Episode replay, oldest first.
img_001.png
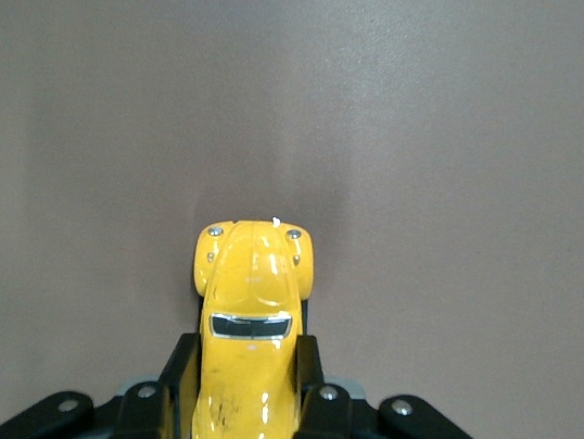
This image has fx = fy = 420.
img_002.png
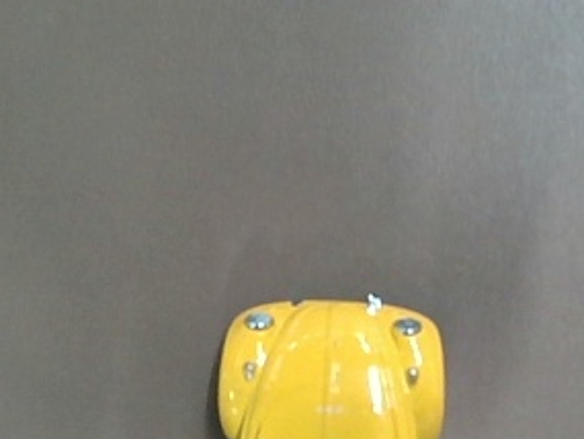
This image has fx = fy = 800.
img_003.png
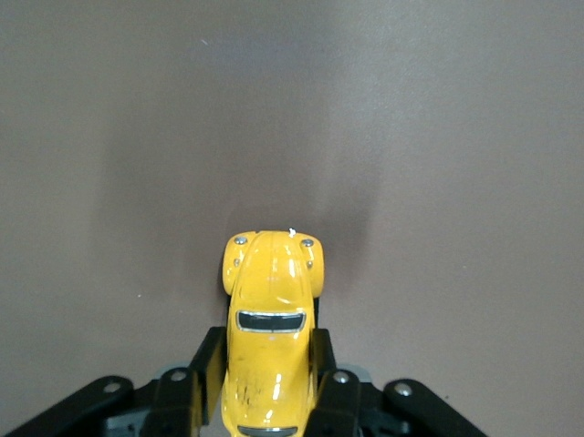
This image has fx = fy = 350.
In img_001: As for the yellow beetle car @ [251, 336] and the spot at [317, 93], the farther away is the spot at [317, 93].
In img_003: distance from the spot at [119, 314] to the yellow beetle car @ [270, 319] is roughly 0.089 meters
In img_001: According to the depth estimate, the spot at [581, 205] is 0.190 meters from the camera.
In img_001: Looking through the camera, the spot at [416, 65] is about 0.184 meters away.
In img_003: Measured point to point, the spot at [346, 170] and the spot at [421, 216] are 0.045 meters apart.
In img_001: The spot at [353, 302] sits 0.186 meters from the camera.
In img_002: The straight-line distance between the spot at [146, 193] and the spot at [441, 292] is 0.071 meters.
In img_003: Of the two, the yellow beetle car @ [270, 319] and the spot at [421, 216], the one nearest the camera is the yellow beetle car @ [270, 319].
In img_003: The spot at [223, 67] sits 0.179 meters from the camera.
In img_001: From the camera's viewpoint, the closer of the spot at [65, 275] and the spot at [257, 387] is the spot at [257, 387].
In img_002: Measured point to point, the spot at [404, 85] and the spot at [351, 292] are 0.049 meters apart.
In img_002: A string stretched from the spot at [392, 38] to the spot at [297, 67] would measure 0.023 meters.
